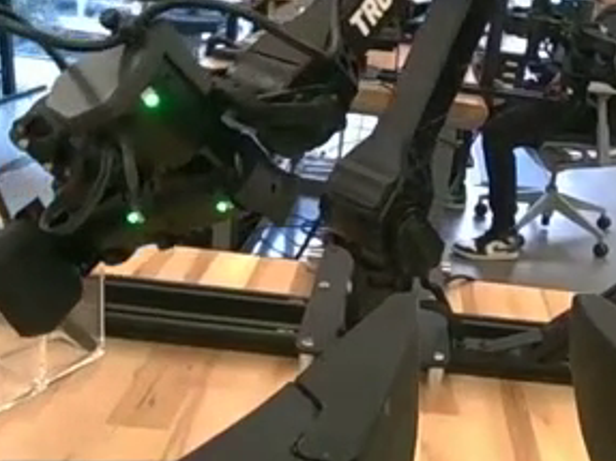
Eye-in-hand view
Give me the range from the camera to pixel 518,399. Round it. Answer: 55 cm.
From this vantage point, how far off is pixel 162,427? Round it. Answer: 51 cm.
How far away from the viewer does pixel 187,101 sit? Round it. Answer: 40 cm.
Say the depth of pixel 267,311. Round it. Answer: 63 cm.
Is it pixel 301,408 or pixel 331,61 that's farther from the camera? Answer: Pixel 331,61.
From this vantage point, how far off is pixel 33,296? Round it. Answer: 43 cm.
In the actual world, pixel 162,427 is how far from pixel 301,408? Round it. Answer: 46 cm.
